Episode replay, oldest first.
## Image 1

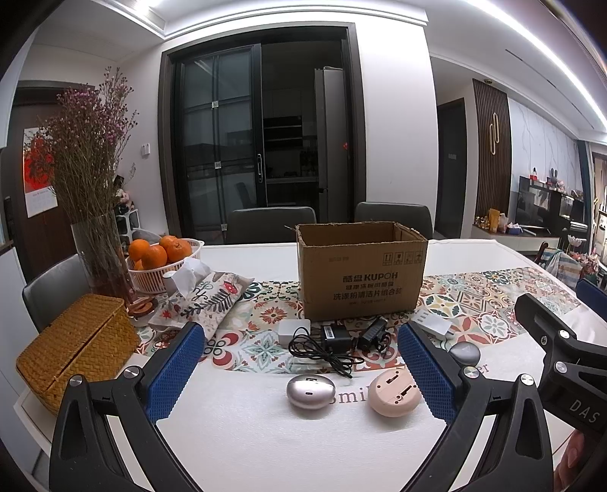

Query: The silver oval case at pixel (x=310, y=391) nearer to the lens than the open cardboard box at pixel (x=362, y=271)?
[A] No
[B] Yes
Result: B
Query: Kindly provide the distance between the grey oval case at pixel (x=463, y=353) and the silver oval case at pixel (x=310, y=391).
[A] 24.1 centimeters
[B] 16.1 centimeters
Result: A
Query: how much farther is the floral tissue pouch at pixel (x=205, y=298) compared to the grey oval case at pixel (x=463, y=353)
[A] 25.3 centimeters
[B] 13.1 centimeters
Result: B
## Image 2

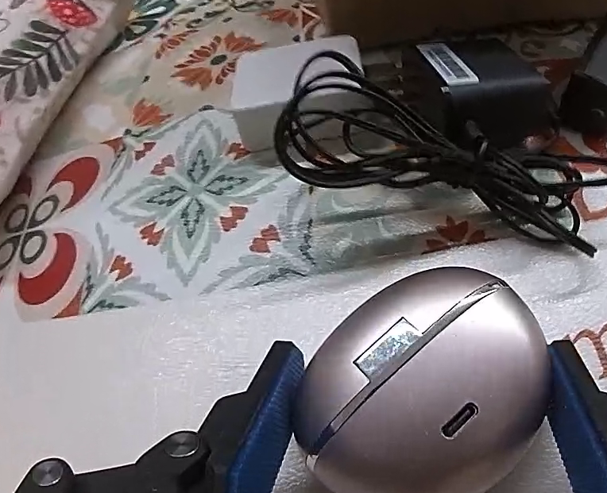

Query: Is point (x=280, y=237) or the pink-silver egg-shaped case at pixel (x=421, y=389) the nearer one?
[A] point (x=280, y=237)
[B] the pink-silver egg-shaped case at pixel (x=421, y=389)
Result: B
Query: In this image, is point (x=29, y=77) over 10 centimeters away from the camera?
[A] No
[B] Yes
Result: B
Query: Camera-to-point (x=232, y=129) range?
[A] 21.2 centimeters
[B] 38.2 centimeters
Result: A
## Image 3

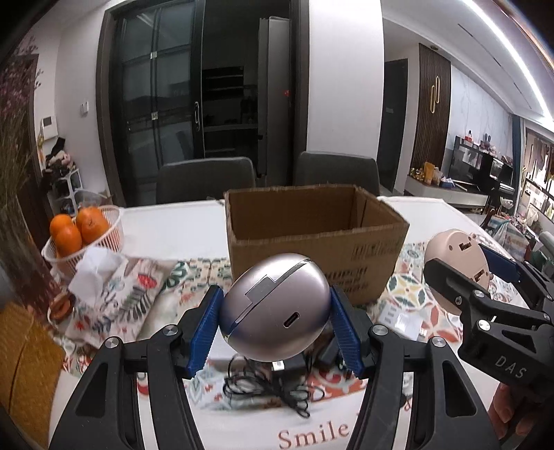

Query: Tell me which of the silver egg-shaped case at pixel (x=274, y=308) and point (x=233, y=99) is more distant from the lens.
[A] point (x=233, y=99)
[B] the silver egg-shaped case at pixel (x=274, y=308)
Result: A
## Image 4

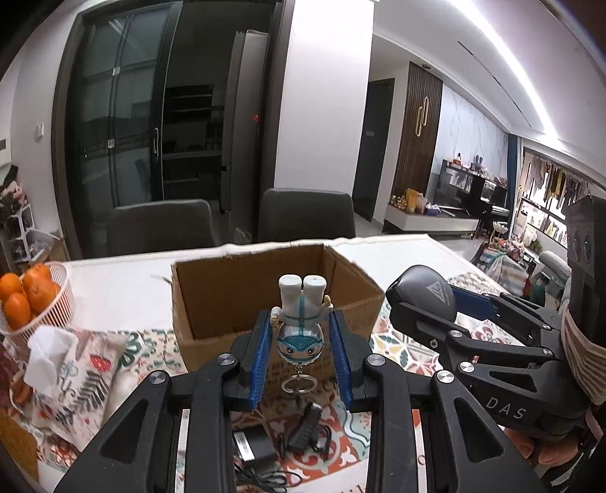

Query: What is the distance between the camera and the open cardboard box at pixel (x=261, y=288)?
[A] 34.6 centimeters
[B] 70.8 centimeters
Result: A
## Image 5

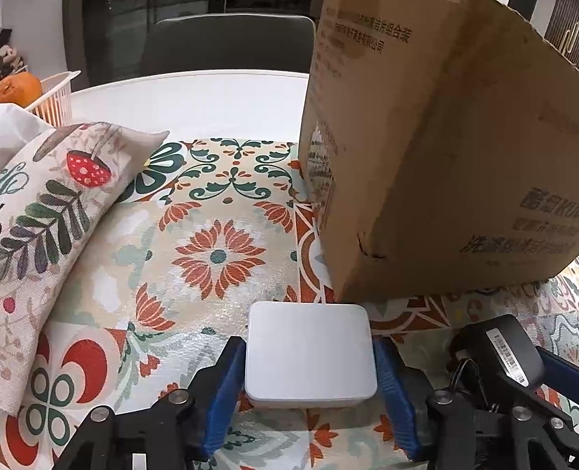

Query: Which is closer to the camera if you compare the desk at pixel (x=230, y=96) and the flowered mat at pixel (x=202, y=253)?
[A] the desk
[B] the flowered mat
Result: B
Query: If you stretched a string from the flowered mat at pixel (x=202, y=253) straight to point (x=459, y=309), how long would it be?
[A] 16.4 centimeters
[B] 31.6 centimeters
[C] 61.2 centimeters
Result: A
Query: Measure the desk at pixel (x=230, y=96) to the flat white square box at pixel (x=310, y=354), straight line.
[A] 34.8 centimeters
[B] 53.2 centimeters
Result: A
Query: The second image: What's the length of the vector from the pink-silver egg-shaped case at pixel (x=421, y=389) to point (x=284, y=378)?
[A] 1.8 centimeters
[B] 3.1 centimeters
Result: B
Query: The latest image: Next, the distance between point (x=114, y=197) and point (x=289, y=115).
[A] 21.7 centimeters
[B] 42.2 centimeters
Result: A
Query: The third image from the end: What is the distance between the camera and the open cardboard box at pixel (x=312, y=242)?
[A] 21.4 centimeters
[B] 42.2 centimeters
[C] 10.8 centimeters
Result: A
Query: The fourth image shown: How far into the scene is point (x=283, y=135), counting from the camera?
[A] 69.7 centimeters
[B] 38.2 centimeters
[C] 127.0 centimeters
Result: C
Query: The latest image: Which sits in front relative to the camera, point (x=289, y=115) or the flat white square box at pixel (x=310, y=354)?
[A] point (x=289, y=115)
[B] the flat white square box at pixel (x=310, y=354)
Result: B
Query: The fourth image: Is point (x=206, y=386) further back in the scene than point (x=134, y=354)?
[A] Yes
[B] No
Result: B
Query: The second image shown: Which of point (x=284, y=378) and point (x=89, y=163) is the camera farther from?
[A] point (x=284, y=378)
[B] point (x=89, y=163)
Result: B
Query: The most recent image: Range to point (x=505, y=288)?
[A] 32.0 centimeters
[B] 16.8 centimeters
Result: B
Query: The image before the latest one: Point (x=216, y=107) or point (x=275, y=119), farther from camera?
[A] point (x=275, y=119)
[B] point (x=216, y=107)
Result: B
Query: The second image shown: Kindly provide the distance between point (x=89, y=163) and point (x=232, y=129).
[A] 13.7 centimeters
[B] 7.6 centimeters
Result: B
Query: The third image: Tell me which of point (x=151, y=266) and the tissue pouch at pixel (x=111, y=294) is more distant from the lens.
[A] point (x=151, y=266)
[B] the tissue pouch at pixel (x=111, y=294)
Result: A
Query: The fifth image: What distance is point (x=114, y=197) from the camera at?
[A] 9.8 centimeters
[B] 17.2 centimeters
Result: B
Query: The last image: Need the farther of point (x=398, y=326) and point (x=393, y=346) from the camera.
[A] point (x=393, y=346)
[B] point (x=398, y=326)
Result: B
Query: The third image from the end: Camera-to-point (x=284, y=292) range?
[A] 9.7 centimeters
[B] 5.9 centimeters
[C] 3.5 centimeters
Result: A
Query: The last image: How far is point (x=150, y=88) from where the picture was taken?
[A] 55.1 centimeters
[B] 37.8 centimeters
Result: B
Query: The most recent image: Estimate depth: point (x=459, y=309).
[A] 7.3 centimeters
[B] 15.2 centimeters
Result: B
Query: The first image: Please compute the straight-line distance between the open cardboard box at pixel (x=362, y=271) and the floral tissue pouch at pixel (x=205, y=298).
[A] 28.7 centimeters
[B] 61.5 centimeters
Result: A
